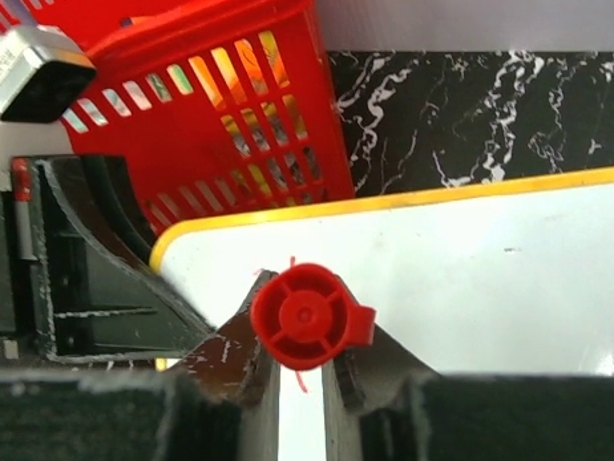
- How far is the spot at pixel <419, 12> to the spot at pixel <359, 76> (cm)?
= 9.6
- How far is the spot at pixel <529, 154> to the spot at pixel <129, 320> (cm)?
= 36.1
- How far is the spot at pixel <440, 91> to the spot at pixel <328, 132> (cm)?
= 21.8
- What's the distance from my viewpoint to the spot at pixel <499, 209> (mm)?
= 212
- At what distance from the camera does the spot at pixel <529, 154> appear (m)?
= 0.453
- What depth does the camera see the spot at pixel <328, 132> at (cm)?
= 38.2
